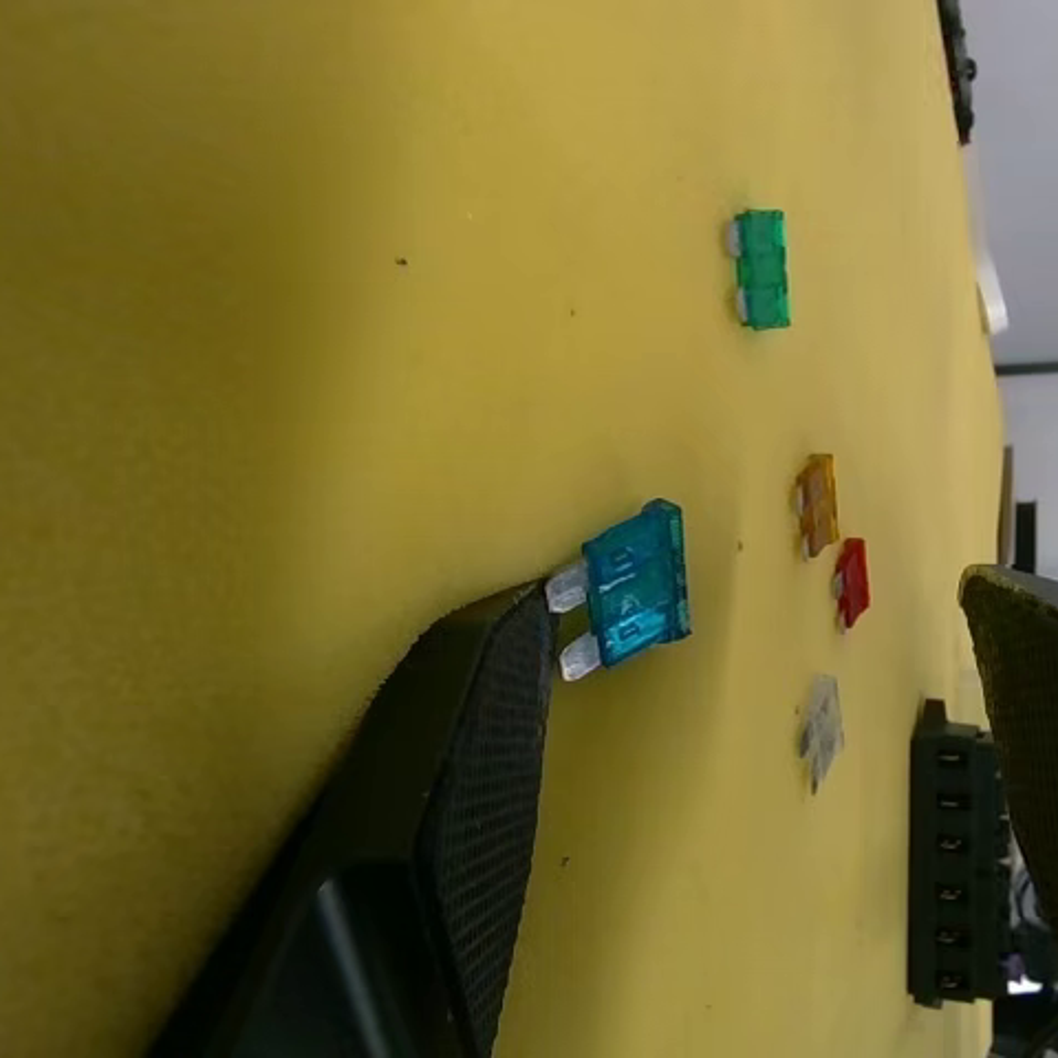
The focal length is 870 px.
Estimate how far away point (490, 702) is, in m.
0.068
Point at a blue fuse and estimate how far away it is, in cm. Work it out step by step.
Position in the image: (635, 580)
Edges: (598, 536), (643, 647)
Apparent span = sqrt((643 - 598)**2 + (647 - 536)**2) = 120 px
Real span ~ 1.4 cm
Depth = focal length * real span / apparent span = 870 * 1.4 / 120 = 10.2 cm
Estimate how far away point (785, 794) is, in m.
0.169
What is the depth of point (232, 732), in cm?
6.3
